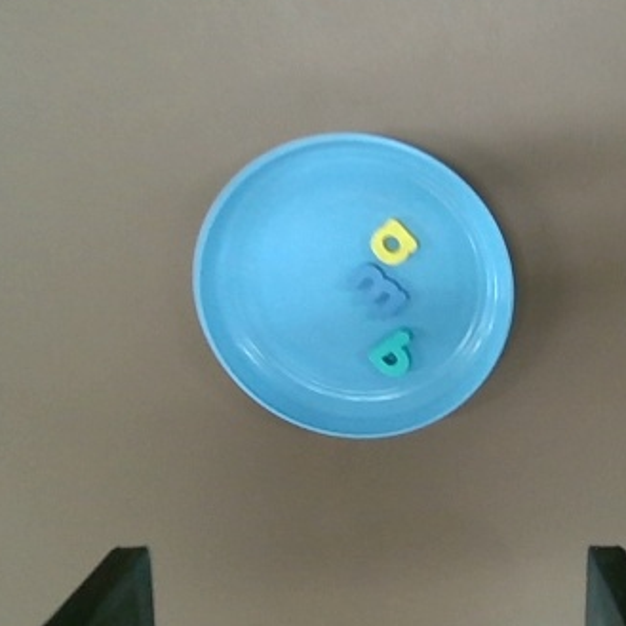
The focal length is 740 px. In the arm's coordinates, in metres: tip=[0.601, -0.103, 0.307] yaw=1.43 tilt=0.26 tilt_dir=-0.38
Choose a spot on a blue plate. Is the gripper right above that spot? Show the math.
Blue plate: pixel (356, 276)
Going straight down, the gripper lands at: (432, 216)
Error right in the image ≈ -0.048 m
Error up in the image ≈ -0.038 m
Image right, in the arm's axes = (cos(yaw), sin(yaw)) = (cos(1.43), sin(1.43)) = (0.140, 0.990)
Image up, in the arm's axes = (-sin(yaw), cos(yaw)) = (-0.990, 0.140)
Move = error right × image right + error up × image up = -0.048 × (0.140, 0.990) + (-0.038) × (-0.990, 0.140) = (0.031, -0.053) m
Target = tip + move = (0.601, -0.103) + (0.031, -0.053) = (0.632, -0.156) m
Length of the move = √(0.031² + (-0.053)²) = 0.061 m
Lined up (within 0.02 m)? 0.061 ≥ 0.02, so no
